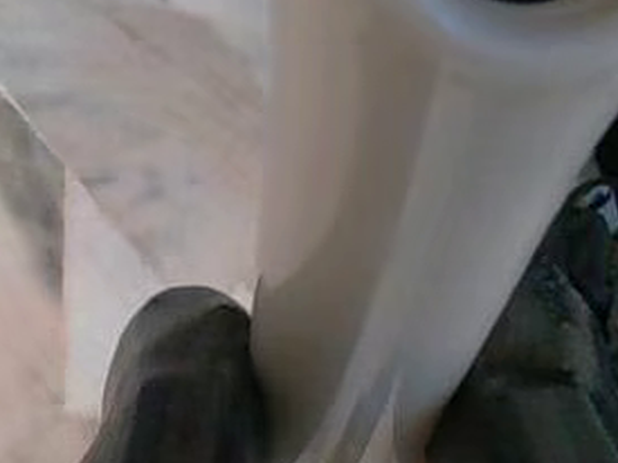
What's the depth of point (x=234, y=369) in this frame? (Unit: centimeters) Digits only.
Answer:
8.2
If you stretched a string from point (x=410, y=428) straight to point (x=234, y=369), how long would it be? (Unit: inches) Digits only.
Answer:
0.7
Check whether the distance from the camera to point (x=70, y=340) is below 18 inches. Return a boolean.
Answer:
False
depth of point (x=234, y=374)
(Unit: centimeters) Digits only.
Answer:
8.1
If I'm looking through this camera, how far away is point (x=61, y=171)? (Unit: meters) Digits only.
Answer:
0.881
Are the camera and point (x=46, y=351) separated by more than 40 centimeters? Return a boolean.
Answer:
True
